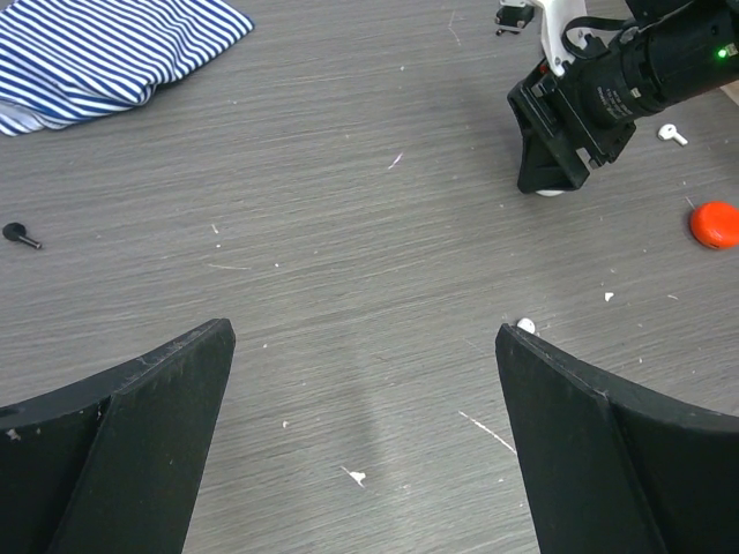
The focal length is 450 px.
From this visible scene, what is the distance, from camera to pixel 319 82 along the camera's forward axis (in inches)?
18.81

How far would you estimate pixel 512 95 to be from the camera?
35.3 centimetres

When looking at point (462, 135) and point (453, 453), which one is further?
point (462, 135)

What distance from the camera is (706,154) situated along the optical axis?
19.33 inches

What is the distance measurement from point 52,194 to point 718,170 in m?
0.67

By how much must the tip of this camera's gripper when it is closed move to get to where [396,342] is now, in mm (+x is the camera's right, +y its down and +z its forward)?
(25, 38, 237)

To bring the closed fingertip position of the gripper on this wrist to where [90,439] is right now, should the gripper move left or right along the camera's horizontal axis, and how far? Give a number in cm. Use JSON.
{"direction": "left", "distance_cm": 4.3}

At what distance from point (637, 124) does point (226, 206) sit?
17.72 inches

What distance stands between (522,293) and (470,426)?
12.9 cm

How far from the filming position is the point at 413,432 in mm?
362

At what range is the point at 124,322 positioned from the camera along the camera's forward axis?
372 mm

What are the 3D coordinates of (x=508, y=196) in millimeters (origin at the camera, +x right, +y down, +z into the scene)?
(138, -81, 449)

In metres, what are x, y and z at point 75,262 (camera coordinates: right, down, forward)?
(-0.254, -0.014, 0.386)

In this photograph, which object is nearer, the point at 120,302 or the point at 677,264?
the point at 120,302

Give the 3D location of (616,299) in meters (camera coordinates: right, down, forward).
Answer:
(0.230, 0.020, 0.419)

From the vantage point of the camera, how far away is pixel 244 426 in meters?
0.35

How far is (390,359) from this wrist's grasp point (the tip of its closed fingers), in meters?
0.24

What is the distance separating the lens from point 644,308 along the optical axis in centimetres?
41.9

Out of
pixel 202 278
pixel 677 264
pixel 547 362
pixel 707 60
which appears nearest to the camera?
pixel 547 362

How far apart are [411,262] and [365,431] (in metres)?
0.15

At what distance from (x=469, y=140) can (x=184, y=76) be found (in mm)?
303

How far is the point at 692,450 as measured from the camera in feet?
0.20

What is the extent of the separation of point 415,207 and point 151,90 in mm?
283

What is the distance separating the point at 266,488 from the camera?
1.109ft

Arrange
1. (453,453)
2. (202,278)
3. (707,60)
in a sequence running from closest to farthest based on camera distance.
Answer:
(707,60), (453,453), (202,278)

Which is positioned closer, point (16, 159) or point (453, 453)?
point (453, 453)

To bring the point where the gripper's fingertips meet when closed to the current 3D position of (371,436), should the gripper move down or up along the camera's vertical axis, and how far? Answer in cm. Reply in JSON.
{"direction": "down", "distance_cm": 10.9}
